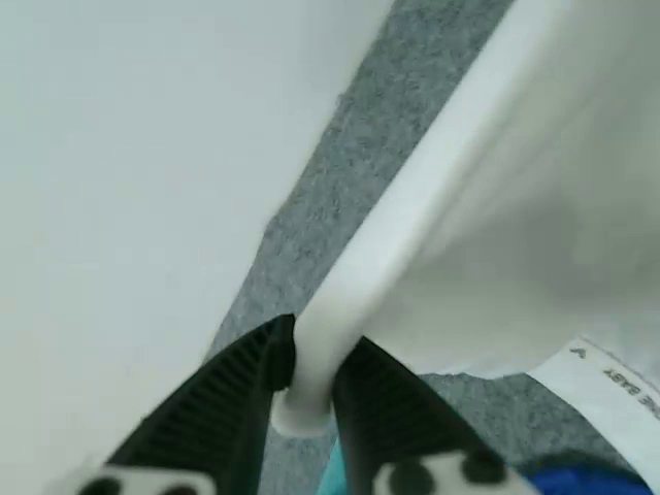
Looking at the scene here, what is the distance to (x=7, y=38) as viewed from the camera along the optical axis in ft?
0.72

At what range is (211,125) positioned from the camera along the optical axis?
29.8 cm

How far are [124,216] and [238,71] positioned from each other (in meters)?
0.12

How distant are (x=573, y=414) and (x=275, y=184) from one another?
23.9 cm

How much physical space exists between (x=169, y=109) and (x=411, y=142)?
5.73 inches

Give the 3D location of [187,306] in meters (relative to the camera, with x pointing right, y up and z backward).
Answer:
(-0.115, -0.048, -0.380)

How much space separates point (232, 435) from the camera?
3.37 inches

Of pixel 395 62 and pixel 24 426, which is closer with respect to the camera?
pixel 395 62

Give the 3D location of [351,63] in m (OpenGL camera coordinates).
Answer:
(0.015, 0.124, -0.313)

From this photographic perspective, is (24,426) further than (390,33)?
Yes

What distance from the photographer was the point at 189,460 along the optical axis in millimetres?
79

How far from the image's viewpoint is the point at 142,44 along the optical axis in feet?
0.82

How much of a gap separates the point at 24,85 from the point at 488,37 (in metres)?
0.24

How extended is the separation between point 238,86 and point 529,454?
0.26 metres

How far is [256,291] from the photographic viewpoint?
0.37 meters

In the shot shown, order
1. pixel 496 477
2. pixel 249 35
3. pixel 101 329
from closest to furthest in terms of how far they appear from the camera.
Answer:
pixel 496 477 → pixel 249 35 → pixel 101 329

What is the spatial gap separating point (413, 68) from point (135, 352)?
0.998 ft

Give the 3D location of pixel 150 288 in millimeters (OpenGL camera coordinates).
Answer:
(-135, -30, -353)

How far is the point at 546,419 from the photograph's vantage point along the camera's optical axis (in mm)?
205

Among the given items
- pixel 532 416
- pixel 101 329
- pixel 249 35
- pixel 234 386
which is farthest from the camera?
pixel 101 329

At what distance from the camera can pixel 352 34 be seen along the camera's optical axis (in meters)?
0.30

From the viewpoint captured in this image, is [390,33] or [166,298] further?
[166,298]

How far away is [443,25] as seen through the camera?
0.27 meters
